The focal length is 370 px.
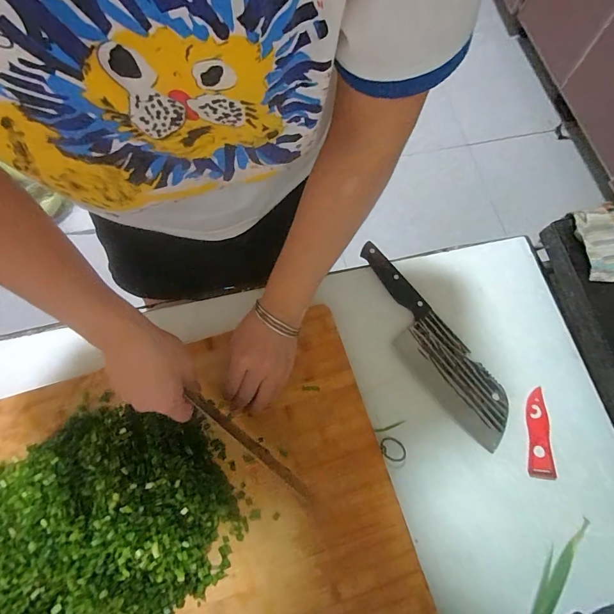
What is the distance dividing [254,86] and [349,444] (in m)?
0.37

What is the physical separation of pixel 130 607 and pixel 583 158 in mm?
1873

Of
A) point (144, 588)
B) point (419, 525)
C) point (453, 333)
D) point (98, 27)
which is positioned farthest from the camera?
point (453, 333)

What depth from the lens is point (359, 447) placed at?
43.1 cm

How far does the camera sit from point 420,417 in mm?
467

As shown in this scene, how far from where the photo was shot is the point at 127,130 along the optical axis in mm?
245

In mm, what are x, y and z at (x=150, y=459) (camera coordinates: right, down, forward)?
(-167, 163, 396)

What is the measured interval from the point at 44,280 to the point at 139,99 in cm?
17.3

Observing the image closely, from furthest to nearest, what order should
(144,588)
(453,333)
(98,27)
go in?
(453,333) → (144,588) → (98,27)

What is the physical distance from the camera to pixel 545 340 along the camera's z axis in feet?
1.66

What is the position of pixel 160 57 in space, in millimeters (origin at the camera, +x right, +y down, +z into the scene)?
(-81, -137, 204)

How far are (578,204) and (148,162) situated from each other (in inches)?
61.90

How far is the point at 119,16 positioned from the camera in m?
0.18

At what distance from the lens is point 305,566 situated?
395 mm

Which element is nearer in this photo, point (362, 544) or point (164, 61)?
point (164, 61)

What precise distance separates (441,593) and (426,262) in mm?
397

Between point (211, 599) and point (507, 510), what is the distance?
0.34m

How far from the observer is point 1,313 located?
1283mm

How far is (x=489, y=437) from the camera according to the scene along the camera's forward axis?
0.46 m

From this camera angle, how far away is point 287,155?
1.048 feet

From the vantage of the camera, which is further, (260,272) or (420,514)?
(260,272)

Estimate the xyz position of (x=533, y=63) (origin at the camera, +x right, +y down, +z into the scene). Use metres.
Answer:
(0.966, -1.040, 1.585)

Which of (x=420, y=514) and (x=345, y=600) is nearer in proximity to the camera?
(x=345, y=600)
